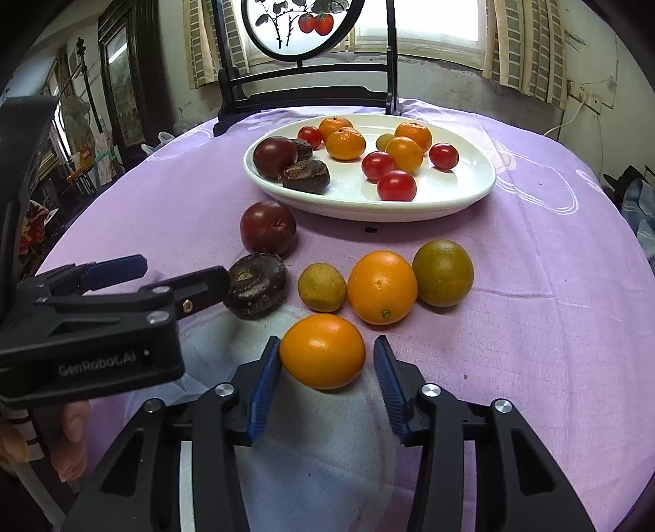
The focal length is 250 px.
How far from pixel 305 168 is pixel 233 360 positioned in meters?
0.16

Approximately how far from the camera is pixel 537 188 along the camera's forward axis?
210 millimetres

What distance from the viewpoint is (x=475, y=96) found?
66.3cm

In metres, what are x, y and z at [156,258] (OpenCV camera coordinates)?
(-0.155, -0.018, 0.188)

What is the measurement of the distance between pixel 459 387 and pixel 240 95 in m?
0.63

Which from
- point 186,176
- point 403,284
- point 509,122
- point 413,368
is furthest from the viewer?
point 509,122

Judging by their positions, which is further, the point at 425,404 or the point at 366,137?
the point at 366,137

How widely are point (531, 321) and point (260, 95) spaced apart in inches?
22.31

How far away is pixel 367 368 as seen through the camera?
0.395 ft

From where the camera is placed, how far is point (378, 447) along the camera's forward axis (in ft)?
0.31

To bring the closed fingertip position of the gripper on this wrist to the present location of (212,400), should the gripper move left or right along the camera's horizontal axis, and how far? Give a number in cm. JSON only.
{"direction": "left", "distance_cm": 3.8}

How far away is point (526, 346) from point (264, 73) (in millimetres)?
563

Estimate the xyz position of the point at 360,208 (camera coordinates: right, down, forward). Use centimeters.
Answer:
(1.9, -4.3, 14.9)

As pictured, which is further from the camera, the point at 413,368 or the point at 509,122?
the point at 509,122

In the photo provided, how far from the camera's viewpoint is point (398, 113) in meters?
0.37

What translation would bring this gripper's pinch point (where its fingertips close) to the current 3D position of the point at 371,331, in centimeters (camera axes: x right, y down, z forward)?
(2.2, -0.8, 0.5)

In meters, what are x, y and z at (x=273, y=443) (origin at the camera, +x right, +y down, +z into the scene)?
(-0.026, 0.078, 0.098)

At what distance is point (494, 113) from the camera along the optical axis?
0.68m

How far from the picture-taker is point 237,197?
23.3cm

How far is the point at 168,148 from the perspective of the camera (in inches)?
14.99

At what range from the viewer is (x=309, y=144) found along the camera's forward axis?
0.25m

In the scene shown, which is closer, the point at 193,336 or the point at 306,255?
the point at 193,336

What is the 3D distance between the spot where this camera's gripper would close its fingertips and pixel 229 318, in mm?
65

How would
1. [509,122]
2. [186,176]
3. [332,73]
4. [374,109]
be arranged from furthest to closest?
1. [332,73]
2. [509,122]
3. [374,109]
4. [186,176]

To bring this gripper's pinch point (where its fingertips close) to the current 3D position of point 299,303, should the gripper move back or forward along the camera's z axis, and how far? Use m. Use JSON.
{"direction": "forward", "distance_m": 0.019}

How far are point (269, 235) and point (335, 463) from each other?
0.13 m

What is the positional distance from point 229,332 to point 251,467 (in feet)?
0.26
